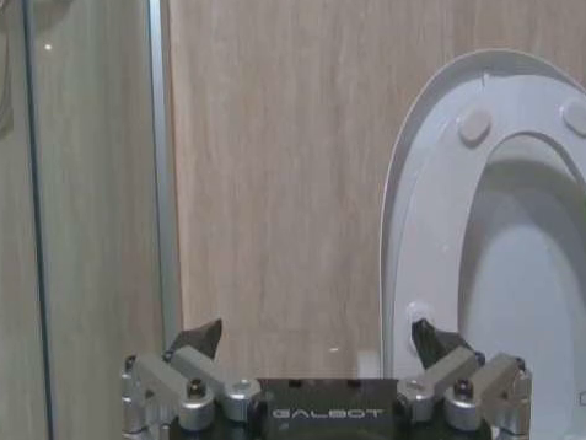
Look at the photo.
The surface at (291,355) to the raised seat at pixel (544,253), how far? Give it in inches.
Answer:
It comes to 20.6 in.
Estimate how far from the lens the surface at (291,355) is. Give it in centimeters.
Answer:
Looks like 88.7 cm.
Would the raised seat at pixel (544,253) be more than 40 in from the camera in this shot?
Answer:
no
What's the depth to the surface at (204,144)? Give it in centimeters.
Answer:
The surface at (204,144) sits about 87.6 cm away.
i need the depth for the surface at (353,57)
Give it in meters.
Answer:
Somewhere near 0.836 m.
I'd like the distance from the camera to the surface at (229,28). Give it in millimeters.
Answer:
I'd estimate 860 mm.
